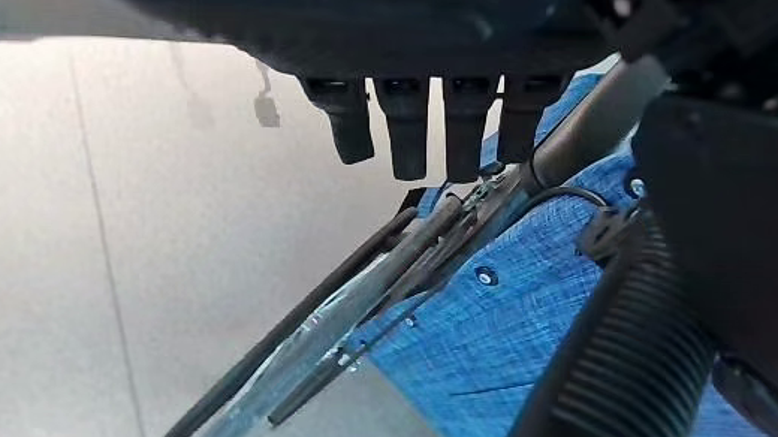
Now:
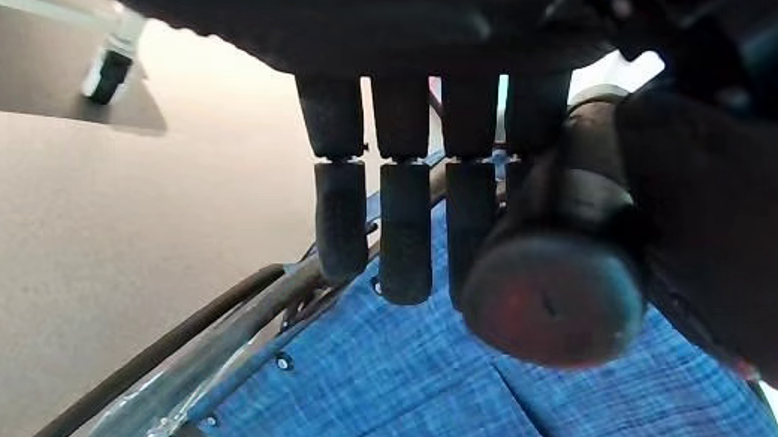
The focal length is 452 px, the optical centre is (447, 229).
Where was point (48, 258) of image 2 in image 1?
[328, 173]
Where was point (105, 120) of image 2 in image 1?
hidden
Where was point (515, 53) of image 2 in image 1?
on the gripper
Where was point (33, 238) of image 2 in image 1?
[317, 158]
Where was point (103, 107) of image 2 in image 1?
hidden
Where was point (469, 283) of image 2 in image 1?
on the gripper
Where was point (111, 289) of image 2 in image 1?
[367, 197]
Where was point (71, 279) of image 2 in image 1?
[342, 188]
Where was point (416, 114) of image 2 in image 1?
on the gripper
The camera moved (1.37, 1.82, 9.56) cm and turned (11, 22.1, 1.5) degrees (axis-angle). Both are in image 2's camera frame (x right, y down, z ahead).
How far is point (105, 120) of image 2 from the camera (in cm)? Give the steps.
In image 1: hidden, so can't triangulate
Depth by eye: about 87.1 cm
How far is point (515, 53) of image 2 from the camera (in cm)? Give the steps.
In image 1: it moves with the camera, so can't triangulate
Depth by eye: about 7.5 cm
